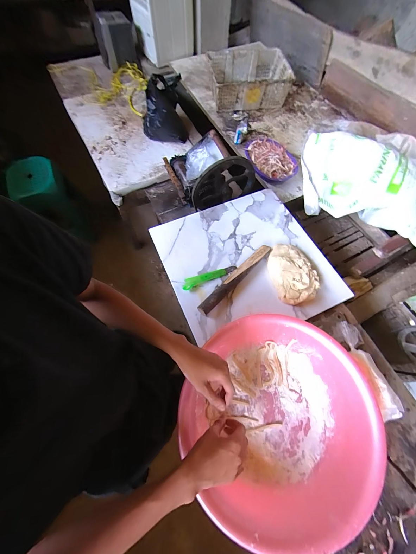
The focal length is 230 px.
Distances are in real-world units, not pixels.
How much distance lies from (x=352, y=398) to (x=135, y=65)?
2024 mm

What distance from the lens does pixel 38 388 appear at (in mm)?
213

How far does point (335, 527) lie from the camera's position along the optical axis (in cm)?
41.0

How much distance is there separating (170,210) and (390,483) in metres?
1.137

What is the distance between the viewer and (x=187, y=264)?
2.348 feet

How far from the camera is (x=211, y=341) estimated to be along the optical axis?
1.706 feet

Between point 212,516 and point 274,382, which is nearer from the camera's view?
point 212,516

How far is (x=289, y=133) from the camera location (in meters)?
1.354

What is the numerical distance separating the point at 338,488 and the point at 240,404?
24.0cm

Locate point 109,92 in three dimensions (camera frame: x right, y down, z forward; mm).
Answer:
(-611, -1144, 1407)

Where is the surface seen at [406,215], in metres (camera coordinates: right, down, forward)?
(0.830, -0.259, 0.949)

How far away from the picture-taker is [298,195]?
1.138 meters

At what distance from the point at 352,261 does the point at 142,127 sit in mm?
1372

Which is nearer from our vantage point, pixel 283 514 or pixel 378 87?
pixel 283 514

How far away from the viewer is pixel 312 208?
1055 mm

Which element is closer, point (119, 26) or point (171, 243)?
point (171, 243)

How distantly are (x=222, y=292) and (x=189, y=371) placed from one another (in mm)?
262

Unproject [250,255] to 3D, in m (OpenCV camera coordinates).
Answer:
(0.136, -0.070, 0.734)

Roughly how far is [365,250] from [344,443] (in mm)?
1023

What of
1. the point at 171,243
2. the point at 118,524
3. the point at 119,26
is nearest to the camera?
the point at 118,524

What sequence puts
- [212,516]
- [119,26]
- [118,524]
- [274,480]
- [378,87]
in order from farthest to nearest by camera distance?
[119,26], [378,87], [274,480], [212,516], [118,524]

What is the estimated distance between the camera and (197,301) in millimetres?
664

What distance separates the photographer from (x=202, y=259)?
0.725m
